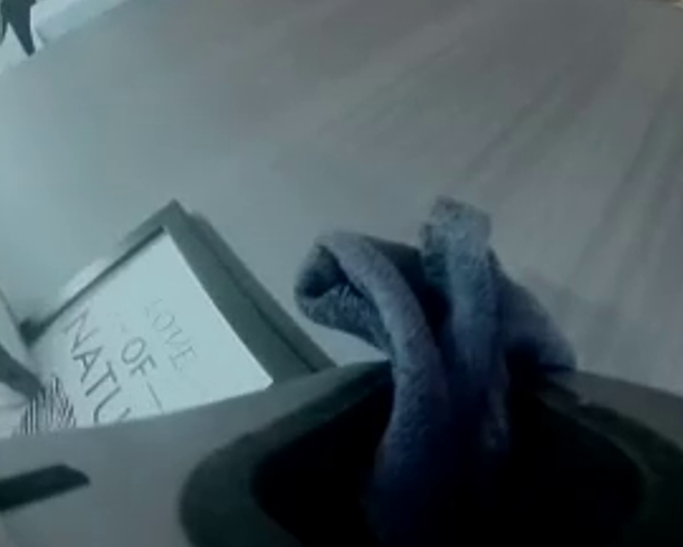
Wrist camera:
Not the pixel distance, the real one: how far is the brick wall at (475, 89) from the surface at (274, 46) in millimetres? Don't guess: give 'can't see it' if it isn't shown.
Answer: can't see it
Find the cloth. Give the pixel, then the depth in millimetres. Don't guess: give 'can't see it' if it isn't shown.
Answer: (431, 295), 92 millimetres
How far is the surface at (158, 289) from me, looking through this camera in millimetres?
Answer: approx. 214 millimetres
Does the camera see the surface at (661, 350) at a greater distance than the surface at (512, 51)? True or false?
Answer: false
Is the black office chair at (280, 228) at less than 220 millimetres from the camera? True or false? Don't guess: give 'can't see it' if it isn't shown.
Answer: can't see it
